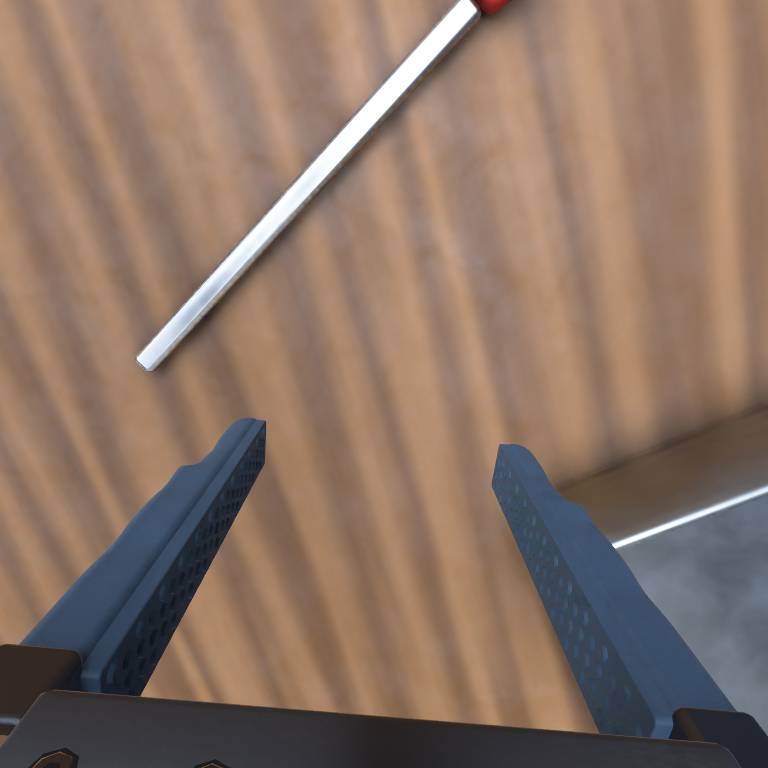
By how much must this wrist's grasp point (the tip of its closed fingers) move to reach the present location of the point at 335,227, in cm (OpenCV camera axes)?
(-3.1, -12.7, 14.2)

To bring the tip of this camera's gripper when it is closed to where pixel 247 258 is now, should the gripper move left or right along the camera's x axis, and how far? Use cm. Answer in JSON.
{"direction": "left", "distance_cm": 8.8}

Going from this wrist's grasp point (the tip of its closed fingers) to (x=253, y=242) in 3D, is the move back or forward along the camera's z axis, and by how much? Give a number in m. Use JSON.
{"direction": "forward", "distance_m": 0.137}

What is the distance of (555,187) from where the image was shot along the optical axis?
29.6cm

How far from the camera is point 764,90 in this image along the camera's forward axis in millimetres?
278

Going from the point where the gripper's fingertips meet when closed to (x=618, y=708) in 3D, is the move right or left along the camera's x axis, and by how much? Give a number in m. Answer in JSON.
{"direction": "right", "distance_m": 0.040}

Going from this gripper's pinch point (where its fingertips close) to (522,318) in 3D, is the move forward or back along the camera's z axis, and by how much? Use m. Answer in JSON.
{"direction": "forward", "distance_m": 0.151}

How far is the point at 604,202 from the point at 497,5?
0.127m

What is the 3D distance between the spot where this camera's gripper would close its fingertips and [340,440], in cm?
18.2

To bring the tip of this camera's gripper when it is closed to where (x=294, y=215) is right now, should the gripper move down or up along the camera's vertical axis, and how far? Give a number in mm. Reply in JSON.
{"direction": "up", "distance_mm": 132}

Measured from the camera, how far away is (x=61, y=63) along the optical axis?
0.292 metres

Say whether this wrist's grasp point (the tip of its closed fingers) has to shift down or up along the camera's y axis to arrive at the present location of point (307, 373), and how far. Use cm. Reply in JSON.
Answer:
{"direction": "up", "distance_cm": 3.2}

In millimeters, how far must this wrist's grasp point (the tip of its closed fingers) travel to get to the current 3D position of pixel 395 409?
171

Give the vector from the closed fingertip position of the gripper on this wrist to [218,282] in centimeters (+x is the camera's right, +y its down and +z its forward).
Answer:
(-10.8, -9.2, 14.5)

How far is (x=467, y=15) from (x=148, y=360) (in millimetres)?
292

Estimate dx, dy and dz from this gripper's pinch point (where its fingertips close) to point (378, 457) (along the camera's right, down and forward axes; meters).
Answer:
(-0.003, 0.030, 0.180)

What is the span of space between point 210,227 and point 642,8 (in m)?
0.290

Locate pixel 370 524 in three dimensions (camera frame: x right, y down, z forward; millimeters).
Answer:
(-10, 108, 361)

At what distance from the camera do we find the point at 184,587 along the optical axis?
9.8 centimetres

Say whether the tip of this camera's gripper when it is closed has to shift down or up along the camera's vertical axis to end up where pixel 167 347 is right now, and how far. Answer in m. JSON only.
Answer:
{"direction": "up", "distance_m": 0.050}
